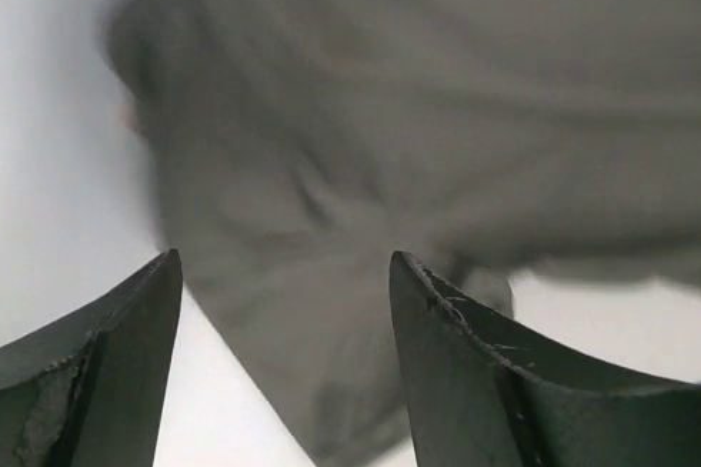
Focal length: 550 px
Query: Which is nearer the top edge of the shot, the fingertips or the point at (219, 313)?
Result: The fingertips.
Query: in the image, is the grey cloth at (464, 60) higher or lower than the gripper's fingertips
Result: Higher.
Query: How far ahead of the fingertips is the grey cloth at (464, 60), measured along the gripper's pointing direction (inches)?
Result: 5.4 inches.
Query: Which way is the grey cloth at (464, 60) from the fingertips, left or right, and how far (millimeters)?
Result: Right: 89 millimeters.
